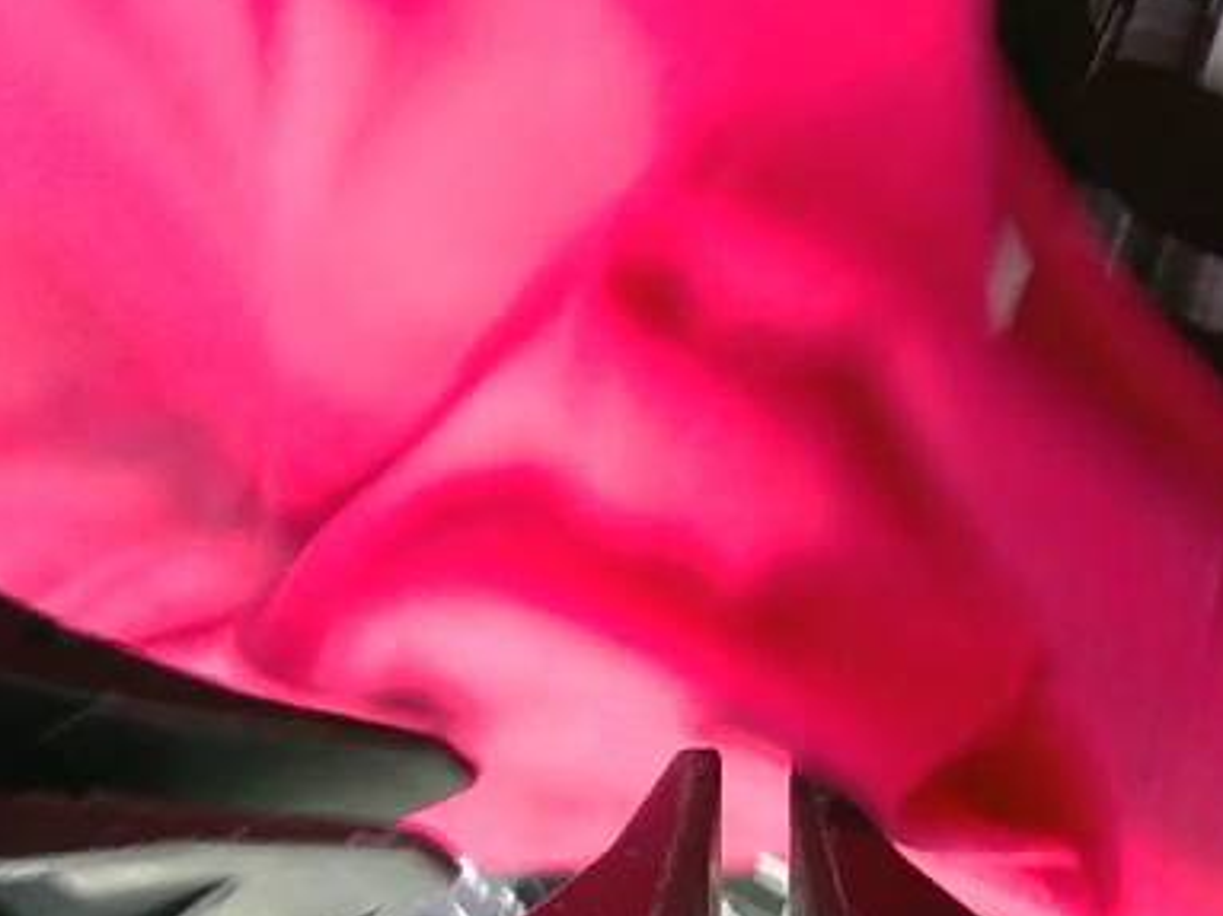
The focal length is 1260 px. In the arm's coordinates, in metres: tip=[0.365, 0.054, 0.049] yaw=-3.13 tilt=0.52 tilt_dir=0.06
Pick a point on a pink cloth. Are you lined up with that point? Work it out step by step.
Pink cloth: at (403, 269)
Going straight down, the gripper lands at: (796, 705)
Offset right in the image: about -0.072 m
Offset up in the image: about 0.027 m
Image right, in the arm's axes = (cos(yaw), sin(yaw)) = (cos(-3.13), sin(-3.13)) = (-1.000, -0.012)
Image up, in the arm's axes = (-sin(yaw), cos(yaw)) = (0.012, -1.000)
Move = offset right * image right + offset up * image up = -0.072 * (-1.000, -0.012) + 0.027 * (0.012, -1.000) = (0.072, -0.026) m
New position = tip + move = (0.365, 0.054) + (0.072, -0.026) = (0.437, 0.028) m
Distance to move = sqrt(0.072^2 + (-0.026)^2) = 0.077 m
Lined up (within 0.02 m)? 0.077 >= 0.02, so no
